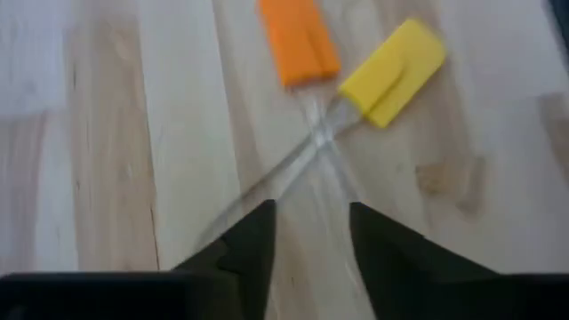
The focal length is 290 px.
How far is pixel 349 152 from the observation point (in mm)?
170

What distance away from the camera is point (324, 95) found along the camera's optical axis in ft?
0.575

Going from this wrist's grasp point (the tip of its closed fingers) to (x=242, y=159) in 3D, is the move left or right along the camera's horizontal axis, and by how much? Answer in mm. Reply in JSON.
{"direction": "left", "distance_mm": 36}

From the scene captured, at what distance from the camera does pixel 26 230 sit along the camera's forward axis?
15.8 centimetres

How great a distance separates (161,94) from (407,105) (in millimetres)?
150

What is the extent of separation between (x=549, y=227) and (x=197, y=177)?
0.208 meters

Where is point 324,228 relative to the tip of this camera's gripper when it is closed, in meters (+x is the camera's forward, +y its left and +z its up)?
(0.054, -0.011, -0.019)

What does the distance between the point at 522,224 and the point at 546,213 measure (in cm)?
1.7

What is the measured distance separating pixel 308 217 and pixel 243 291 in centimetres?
10.7

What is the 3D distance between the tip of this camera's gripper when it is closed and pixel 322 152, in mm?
66

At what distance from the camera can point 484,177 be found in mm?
171

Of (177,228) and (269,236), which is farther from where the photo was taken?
(177,228)

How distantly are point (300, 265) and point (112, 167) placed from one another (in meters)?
0.121

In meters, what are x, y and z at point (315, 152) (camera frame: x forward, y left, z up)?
(0.170, -0.017, 0.005)

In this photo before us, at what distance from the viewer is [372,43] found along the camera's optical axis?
0.182m

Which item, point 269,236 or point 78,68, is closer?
point 269,236

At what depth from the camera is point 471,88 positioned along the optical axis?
0.587 feet

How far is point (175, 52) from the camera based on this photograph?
0.177 metres

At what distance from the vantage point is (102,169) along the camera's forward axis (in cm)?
16.5

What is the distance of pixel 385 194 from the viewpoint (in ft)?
0.549

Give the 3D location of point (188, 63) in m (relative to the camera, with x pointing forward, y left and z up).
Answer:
(0.176, 0.061, 0.060)

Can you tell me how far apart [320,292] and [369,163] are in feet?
0.257

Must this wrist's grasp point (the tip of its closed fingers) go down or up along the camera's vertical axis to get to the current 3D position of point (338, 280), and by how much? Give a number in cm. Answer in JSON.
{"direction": "down", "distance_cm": 4.7}

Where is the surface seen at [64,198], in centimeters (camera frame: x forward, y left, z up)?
(16.1, 12.6, -2.1)

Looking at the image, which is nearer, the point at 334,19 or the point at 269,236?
the point at 269,236
